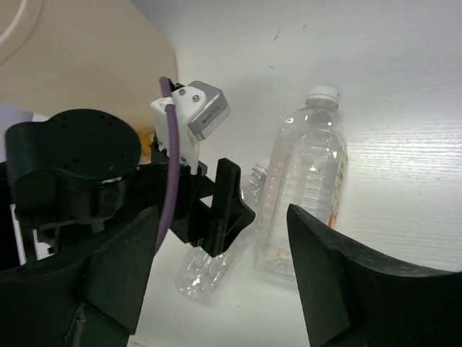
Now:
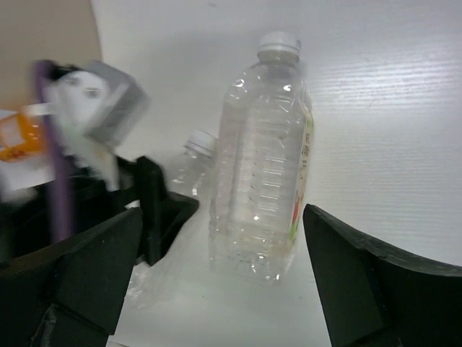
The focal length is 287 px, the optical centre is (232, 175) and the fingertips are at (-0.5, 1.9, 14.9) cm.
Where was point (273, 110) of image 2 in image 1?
[315, 141]
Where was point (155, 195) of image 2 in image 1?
[231, 189]
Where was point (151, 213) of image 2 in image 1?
[223, 205]
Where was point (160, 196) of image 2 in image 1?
[234, 192]
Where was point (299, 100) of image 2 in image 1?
[336, 135]
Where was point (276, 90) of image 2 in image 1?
[318, 126]
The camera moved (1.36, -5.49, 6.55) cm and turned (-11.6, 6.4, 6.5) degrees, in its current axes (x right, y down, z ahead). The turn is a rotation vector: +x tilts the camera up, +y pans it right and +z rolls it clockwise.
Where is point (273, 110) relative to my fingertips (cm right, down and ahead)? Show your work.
Same point in image 1: (315, 141)
Lens distortion: small
With the camera's turn undone = (315, 141) rotated by (11.6, -6.4, -6.5) degrees = (277, 74)
Disparity in y = 74 - 110 = -36 px
Pixels from centre = 74 - 175 = -101 px
Depth = (focal length × move down - pixels from centre × move ahead) / disparity = (287 × (-5.49) - (-101) × 6.55) / (-36) = (-1575.63 - (-661.55)) / (-36) = -914.08 / (-36) = 25.4 cm
Right of the camera = (x - centre x) × depth / focal length = (273 - 232) × 25.4 / 287 = 3.6 cm
Down from the camera = (y - centre y) × depth / focal length = (110 - 175) × 25.4 / 287 = -5.8 cm
Offset = (right, down, depth) - fingertips = (3.6, -5.8, 25.4) - (-0.5, 1.9, 14.9) = (4.1, -7.7, 10.5) cm
If I closed now, would that point be between the fingertips? no
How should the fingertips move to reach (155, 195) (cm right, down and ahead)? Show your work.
Same point in image 1: (231, 189)
Lens distortion: small
With the camera's turn undone = (231, 189) rotated by (11.6, -6.4, -6.5) degrees = (197, 132)
Disparity in y = 132 - 195 = -63 px
Pixels from centre = 132 - 175 = -43 px
Depth = (focal length × move down - pixels from centre × move ahead) / disparity = (287 × (-5.49) - (-43) × 6.55) / (-63) = (-1575.63 - (-281.65)) / (-63) = -1293.98 / (-63) = 20.5 cm
Right of the camera = (x - centre x) × depth / focal length = (155 - 232) × 20.5 / 287 = -5.5 cm
Down from the camera = (y - centre y) × depth / focal length = (195 - 175) × 20.5 / 287 = 1.4 cm
Offset = (right, down, depth) - fingertips = (-5.5, 1.4, 20.5) - (-0.5, 1.9, 14.9) = (-5.0, -0.5, 5.6) cm
If I closed now, would that point be between the fingertips? no
